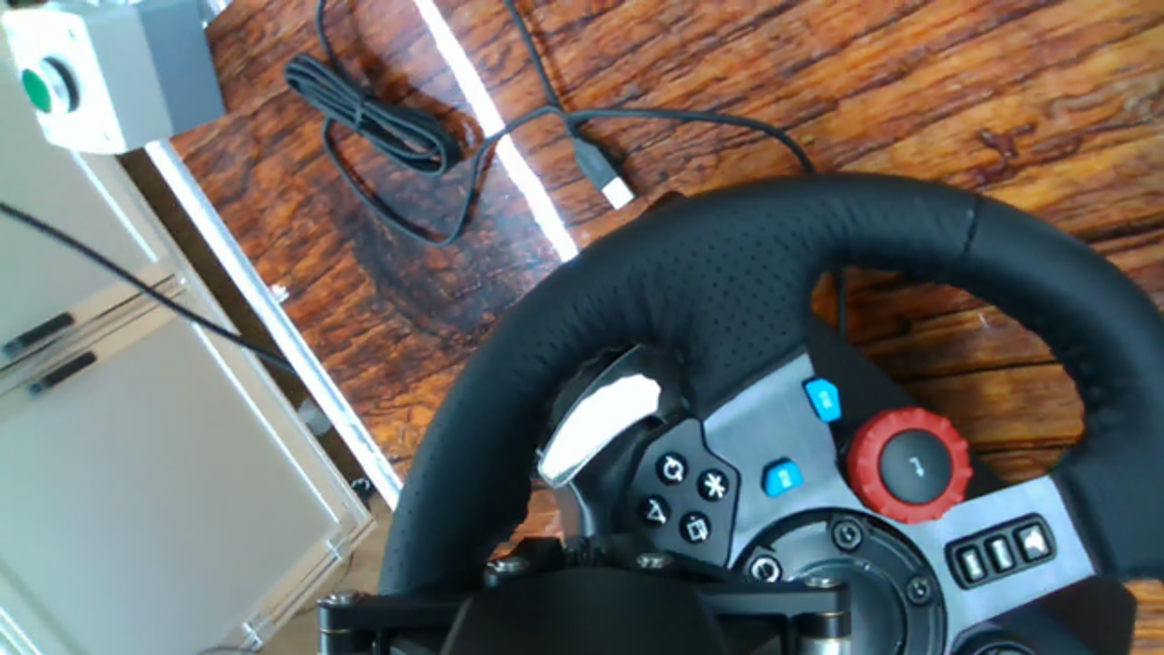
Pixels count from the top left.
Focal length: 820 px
6 centimetres wide hole, the red knob @ (912, 472) pass or not
Yes
Tell me how far into the scene the red knob @ (912, 472) sits, measured from the camera.
24.3 centimetres or so.
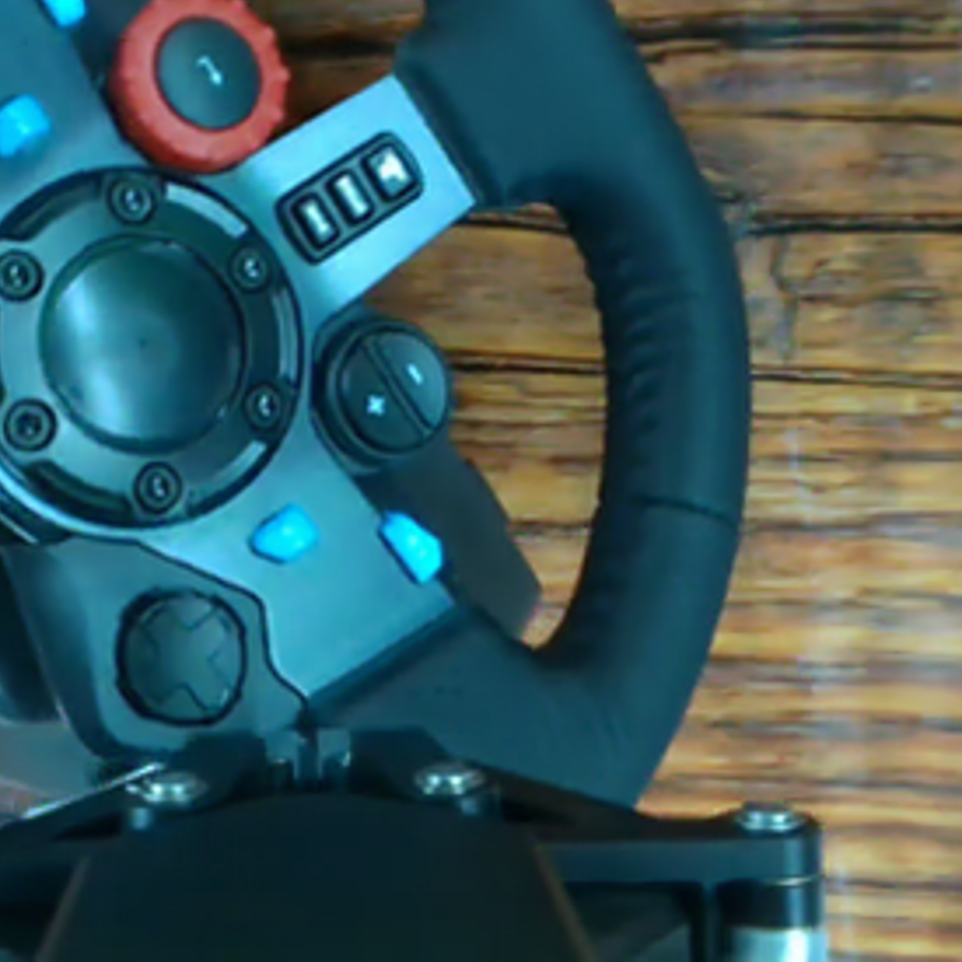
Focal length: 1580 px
Tell me how far into the scene the red knob @ (204, 75) sits, measured from the camera.
30.9 centimetres or so.
